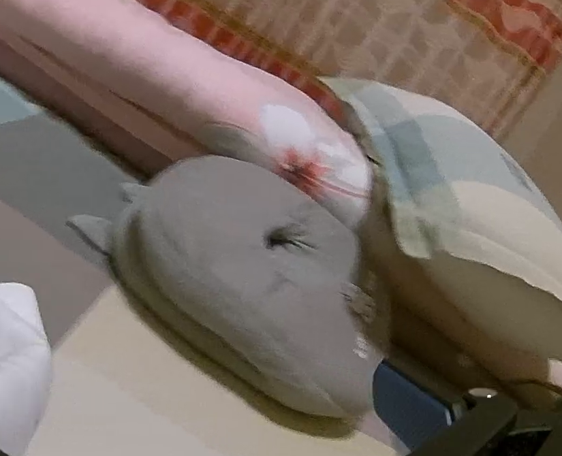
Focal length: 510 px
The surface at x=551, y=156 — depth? Roughly 228.3 centimetres from the viewpoint.
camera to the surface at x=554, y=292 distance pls Somewhere near 53.9 centimetres.
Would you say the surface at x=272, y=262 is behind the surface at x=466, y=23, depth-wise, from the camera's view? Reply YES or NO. NO.
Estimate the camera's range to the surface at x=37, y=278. Roughly 38.7 centimetres from the viewpoint.
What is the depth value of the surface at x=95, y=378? Estimated at 34.4 centimetres.
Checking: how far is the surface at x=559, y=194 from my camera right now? The surface at x=559, y=194 sits about 210.0 centimetres away.
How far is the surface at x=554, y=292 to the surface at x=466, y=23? It's about 203.4 centimetres.
